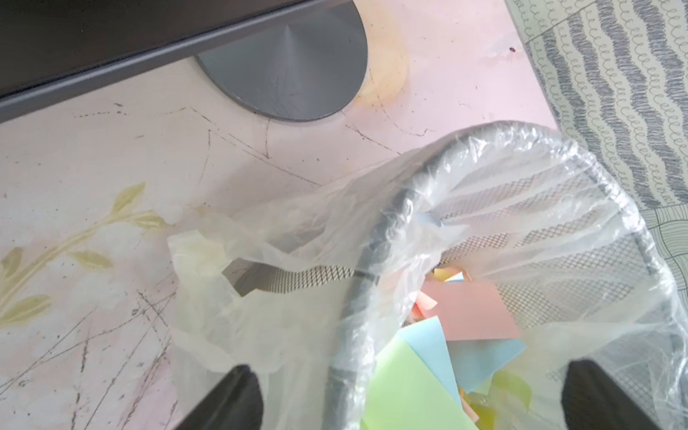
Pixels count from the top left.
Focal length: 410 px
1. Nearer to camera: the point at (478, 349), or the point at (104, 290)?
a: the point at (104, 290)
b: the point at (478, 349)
b
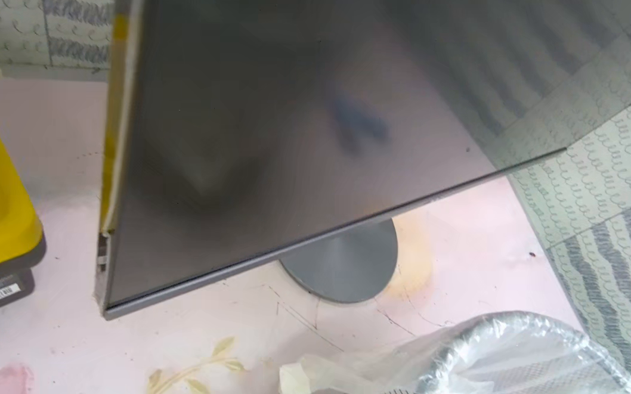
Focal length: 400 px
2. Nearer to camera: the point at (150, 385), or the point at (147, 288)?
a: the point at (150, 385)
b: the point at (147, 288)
b
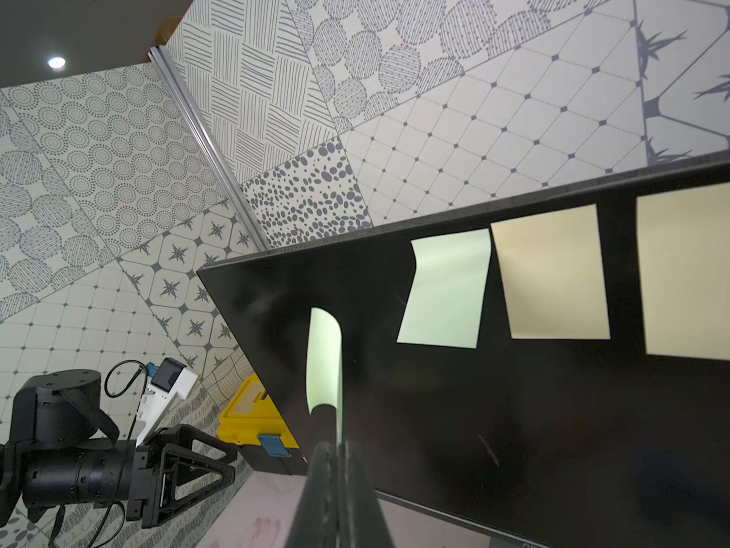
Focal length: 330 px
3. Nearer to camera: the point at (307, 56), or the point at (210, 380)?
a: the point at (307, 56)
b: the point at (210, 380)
a
